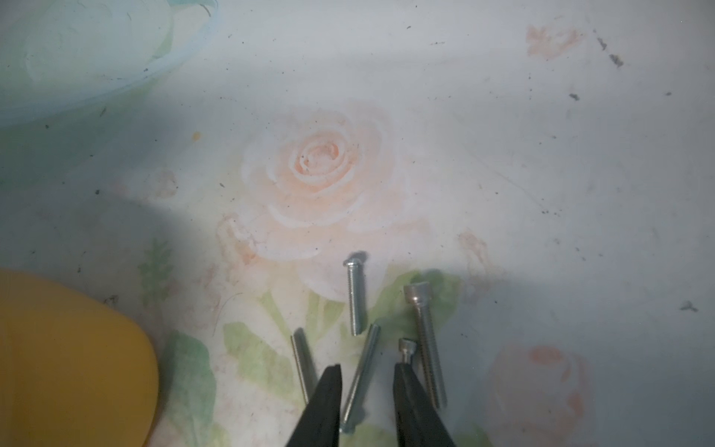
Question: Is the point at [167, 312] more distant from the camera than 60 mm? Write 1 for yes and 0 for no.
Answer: 1

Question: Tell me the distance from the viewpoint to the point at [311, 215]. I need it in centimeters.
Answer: 14.1 cm

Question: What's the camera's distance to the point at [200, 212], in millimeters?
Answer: 151 mm

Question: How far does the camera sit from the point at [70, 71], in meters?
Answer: 0.203 m

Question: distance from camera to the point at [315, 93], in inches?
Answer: 6.5 in

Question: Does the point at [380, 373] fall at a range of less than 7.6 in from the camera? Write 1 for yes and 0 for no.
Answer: 1

